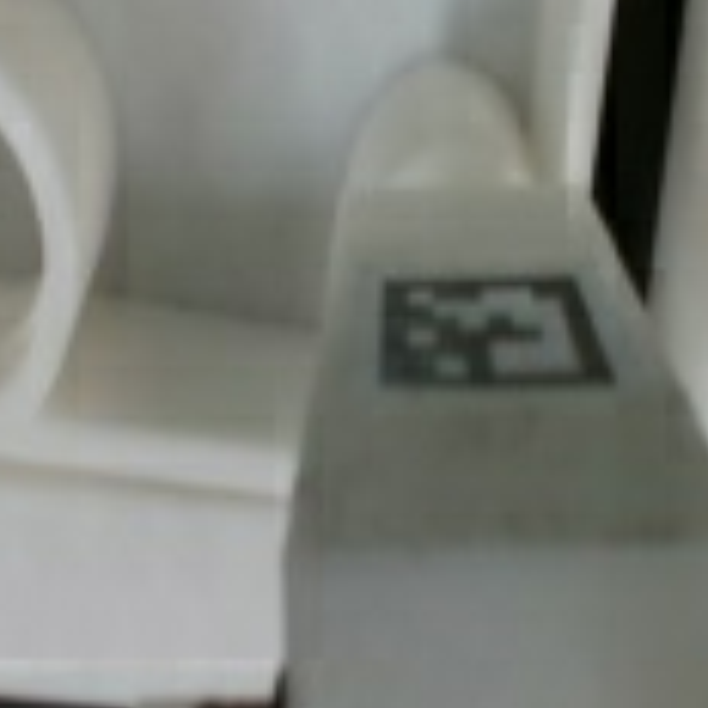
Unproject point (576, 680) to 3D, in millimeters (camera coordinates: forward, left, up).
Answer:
(64, -15, -12)

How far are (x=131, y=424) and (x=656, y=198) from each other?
3.40 inches

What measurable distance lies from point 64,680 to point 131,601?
12 mm

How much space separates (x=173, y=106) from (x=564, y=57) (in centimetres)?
6.1

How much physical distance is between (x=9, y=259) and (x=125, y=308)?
0.017 meters

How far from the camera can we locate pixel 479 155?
146 millimetres

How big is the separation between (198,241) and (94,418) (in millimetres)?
27

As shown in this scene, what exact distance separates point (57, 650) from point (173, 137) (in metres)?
0.046

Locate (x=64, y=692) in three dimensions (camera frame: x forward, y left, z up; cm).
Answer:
(14.7, 4.2, -2.8)

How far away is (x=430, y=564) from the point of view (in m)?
0.063

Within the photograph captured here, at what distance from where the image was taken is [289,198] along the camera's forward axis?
157 mm

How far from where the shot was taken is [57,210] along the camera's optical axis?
0.423 ft

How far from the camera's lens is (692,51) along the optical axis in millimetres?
139

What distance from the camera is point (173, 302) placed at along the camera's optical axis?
16.0 cm

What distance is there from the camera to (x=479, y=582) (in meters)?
0.064

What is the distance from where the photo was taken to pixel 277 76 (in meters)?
0.152

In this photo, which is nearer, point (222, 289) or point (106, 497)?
point (106, 497)

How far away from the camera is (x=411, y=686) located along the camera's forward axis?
0.065 m

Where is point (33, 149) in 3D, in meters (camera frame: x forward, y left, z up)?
(0.128, 0.041, 0.015)
